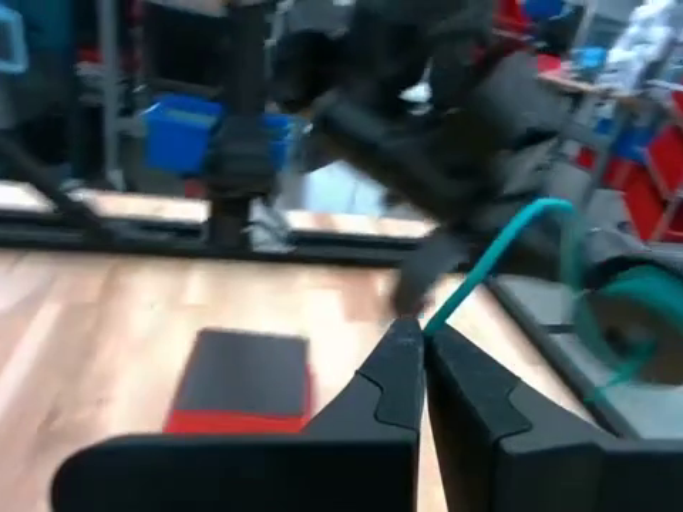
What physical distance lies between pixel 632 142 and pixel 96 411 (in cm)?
336.6

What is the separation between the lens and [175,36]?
113.47 inches

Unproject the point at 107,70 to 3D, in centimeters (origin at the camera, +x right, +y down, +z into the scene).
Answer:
(-105.0, -83.8, 216.3)

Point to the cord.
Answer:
[494, 256]

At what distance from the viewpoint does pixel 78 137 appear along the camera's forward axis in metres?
2.232

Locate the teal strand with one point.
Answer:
(473, 279)

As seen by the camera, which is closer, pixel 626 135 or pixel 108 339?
pixel 108 339

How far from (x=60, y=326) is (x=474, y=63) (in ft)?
1.429

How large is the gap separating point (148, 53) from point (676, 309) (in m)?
3.272

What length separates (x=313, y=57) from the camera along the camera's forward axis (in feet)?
0.971

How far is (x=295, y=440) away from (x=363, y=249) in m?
0.645

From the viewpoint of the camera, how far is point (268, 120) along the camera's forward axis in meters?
0.553

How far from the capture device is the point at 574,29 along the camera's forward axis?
3.913 metres

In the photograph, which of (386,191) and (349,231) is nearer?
(386,191)

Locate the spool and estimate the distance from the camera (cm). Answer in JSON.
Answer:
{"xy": [635, 307], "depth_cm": 21.4}

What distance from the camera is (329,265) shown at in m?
0.649

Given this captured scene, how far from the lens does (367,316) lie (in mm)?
555

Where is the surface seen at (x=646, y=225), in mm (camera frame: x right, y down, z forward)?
(1888, -190, 2679)

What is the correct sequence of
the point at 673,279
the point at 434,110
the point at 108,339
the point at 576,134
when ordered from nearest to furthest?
1. the point at 673,279
2. the point at 434,110
3. the point at 108,339
4. the point at 576,134

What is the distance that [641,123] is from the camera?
2803 millimetres
